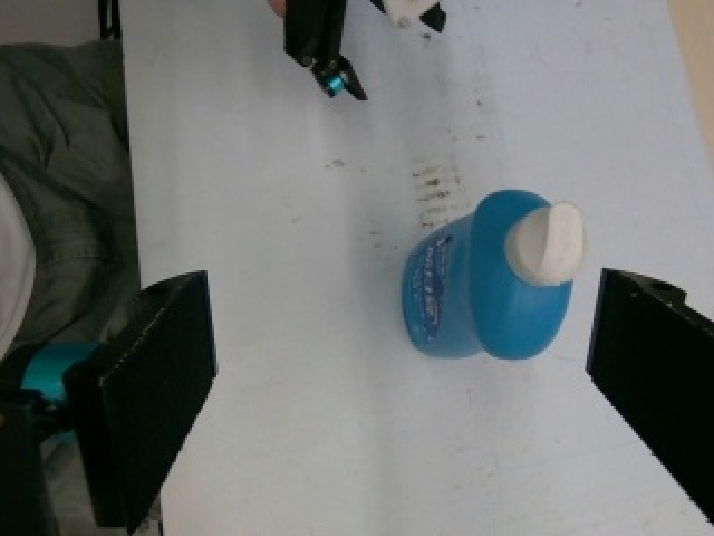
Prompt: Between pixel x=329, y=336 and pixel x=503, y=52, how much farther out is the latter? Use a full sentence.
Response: Subtracting the depth of pixel x=329, y=336 from that of pixel x=503, y=52 gives 6.2 cm.

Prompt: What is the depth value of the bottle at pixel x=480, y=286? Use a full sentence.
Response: The camera sees the bottle at pixel x=480, y=286 at a depth of 22.8 cm.

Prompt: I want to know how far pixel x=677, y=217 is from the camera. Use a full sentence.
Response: The range from the camera to pixel x=677, y=217 is 43.1 cm.

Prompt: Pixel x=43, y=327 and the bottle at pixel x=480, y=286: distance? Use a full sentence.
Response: Measured in 3D, the distance from pixel x=43, y=327 to the bottle at pixel x=480, y=286 is 36.2 cm.

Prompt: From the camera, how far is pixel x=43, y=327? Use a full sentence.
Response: From the lens, pixel x=43, y=327 is about 39.6 cm away.

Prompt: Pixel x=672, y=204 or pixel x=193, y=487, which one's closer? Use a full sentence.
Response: Comparing pixel x=193, y=487 and pixel x=672, y=204, the smaller distance from the camera belongs to pixel x=193, y=487.

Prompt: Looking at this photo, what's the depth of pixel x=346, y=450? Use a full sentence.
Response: The range from the camera to pixel x=346, y=450 is 36.3 cm.

